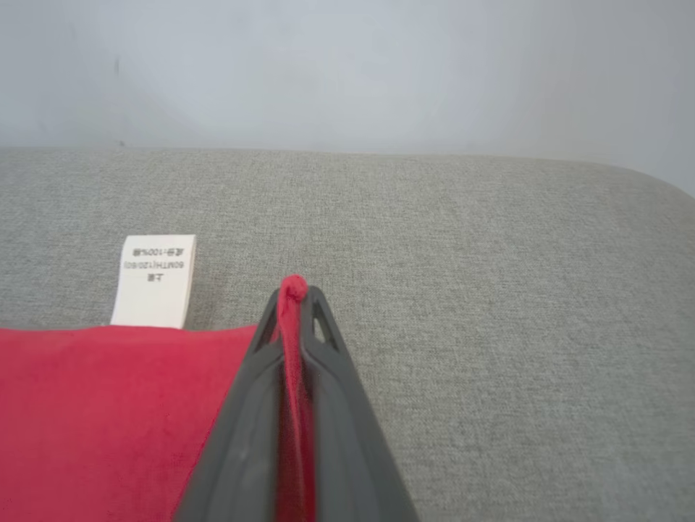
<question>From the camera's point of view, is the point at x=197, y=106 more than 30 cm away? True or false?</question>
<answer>true</answer>
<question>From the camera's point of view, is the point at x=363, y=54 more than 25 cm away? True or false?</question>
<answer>true</answer>
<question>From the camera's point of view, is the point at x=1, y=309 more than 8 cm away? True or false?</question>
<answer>true</answer>
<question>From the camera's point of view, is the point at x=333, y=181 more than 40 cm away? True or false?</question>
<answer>false</answer>
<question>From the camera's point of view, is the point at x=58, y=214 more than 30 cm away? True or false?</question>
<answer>false</answer>
